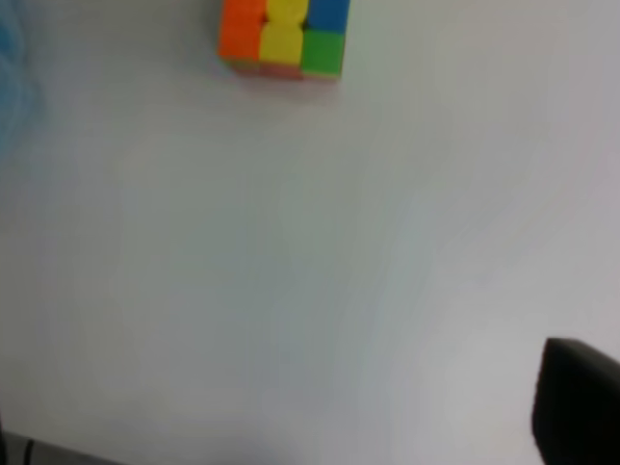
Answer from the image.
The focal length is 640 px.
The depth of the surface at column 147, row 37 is 348 millimetres.
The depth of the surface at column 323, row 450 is 372 millimetres.
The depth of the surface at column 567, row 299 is 357 millimetres.
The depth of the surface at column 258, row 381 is 368 millimetres.
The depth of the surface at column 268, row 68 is 321 millimetres.
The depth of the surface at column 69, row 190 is 359 millimetres.
